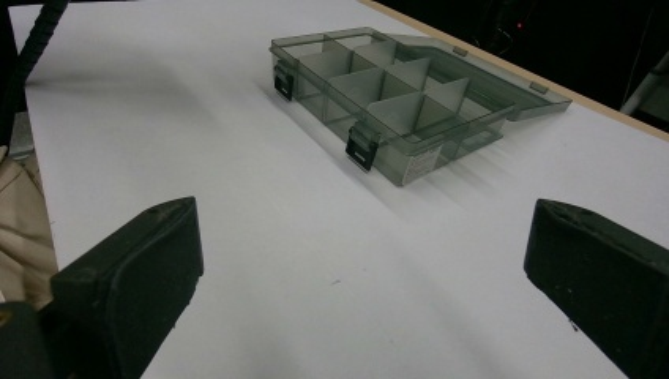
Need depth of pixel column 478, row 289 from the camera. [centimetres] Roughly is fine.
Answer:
20 centimetres
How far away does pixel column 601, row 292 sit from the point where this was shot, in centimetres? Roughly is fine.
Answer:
7 centimetres
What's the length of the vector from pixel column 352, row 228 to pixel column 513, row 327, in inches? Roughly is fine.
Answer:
4 inches
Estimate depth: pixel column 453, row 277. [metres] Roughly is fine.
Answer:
0.20 metres
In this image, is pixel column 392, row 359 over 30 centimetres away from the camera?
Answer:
no
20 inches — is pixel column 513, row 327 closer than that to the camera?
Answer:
yes
